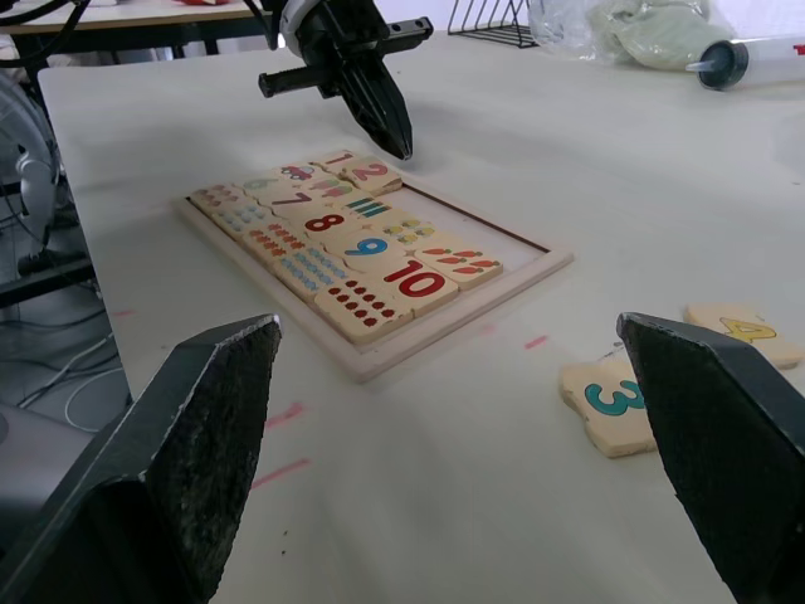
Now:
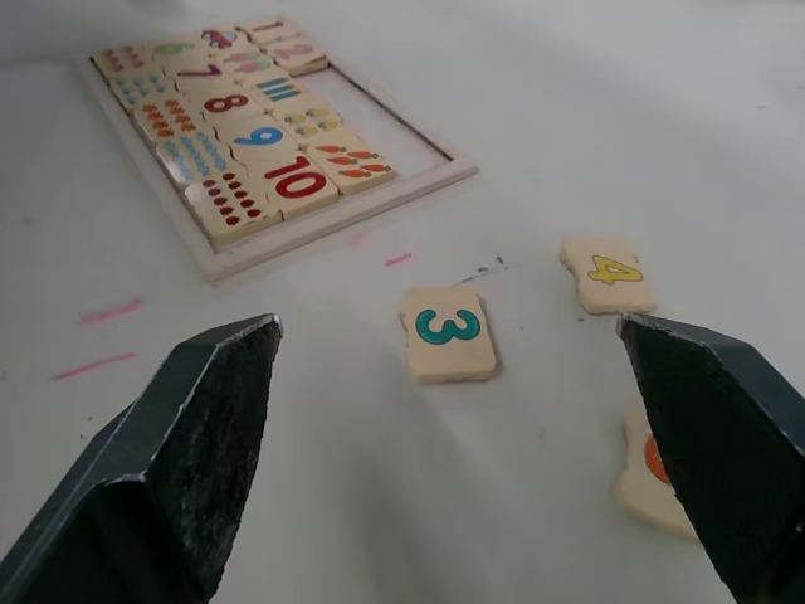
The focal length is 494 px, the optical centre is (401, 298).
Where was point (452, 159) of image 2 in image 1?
[548, 250]
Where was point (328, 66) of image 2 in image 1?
[403, 186]
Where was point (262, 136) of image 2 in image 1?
[368, 246]
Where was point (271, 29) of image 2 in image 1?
[342, 161]
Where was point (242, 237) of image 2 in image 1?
[382, 336]
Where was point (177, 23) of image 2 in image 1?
[255, 164]
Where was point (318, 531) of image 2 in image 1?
out of view
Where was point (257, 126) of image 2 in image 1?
[360, 238]
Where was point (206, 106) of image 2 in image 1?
[307, 226]
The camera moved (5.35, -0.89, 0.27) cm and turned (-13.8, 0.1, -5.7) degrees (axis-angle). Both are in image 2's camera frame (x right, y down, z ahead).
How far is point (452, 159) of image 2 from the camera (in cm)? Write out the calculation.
In image 1: (548, 250)
Lens distortion: small
With the camera's turn undone = (548, 250) rotated by (13.8, -0.1, 5.7) degrees = (565, 141)
Disparity in x = 565 − 452 = 113 px
Pixels from centre = 565 − 401 = 164 px
Depth = (focal length × move right − pixels from centre × move ahead) ÷ disparity = (494 × 5.35 − 164 × 0.27) ÷ 113 = (2642.9 − 44.28) ÷ 113 = 2598.62 ÷ 113 = 23.0 cm
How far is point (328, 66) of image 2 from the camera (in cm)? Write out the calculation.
In image 1: (403, 186)
Lens distortion: small
With the camera's turn undone = (403, 186) rotated by (13.8, -0.1, 5.7) degrees = (421, 52)
Disparity in x = 421 − 328 = 93 px
Pixels from centre = 421 − 401 = 20 px
Depth = (focal length × move right − pixels from centre × move ahead) ÷ disparity = (494 × 5.35 − 20 × 0.27) ÷ 93 = (2642.9 − 5.4) ÷ 93 = 2637.5 ÷ 93 = 28.4 cm
